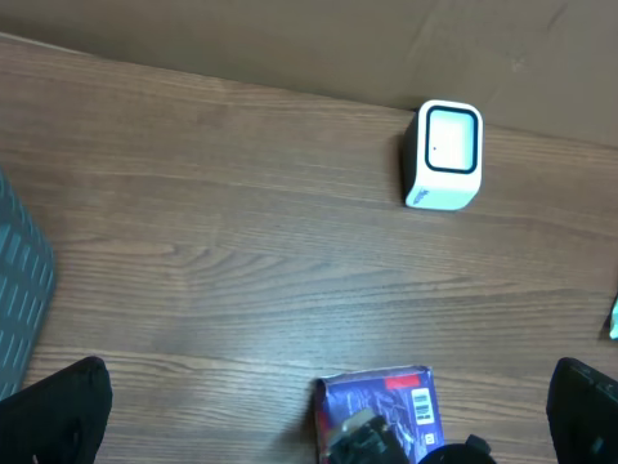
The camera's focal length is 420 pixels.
closer one? point <386, 398> / point <456, 18>
A) point <386, 398>
B) point <456, 18>
A
between point <71, 397> and point <205, 295> which is further from camera
A) point <71, 397>
B) point <205, 295>
B
Is point <63, 266> more in the foreground than point <357, 99>?
A) No
B) Yes
B
